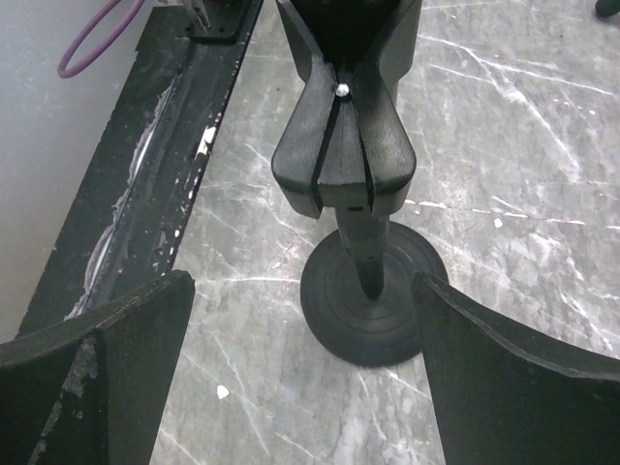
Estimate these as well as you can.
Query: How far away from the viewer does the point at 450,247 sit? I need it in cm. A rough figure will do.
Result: 32 cm
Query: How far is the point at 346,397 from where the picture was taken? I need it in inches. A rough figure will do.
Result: 12 in
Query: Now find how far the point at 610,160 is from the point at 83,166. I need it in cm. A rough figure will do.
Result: 47 cm
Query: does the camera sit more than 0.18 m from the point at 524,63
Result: yes
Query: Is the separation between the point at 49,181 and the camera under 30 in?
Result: yes
